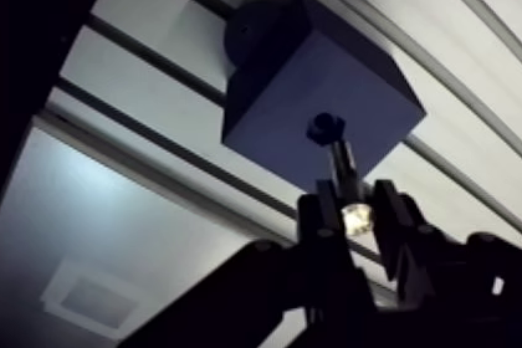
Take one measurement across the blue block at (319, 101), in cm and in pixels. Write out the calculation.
True size: about 9.0 cm
Endpoints: (270, 171), (366, 38)
Apparent size = sqrt((366 - 270)^2 + (171 - 38)^2) = 164 px
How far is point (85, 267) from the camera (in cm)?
37.4
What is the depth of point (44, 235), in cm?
35.1
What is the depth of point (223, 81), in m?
0.30
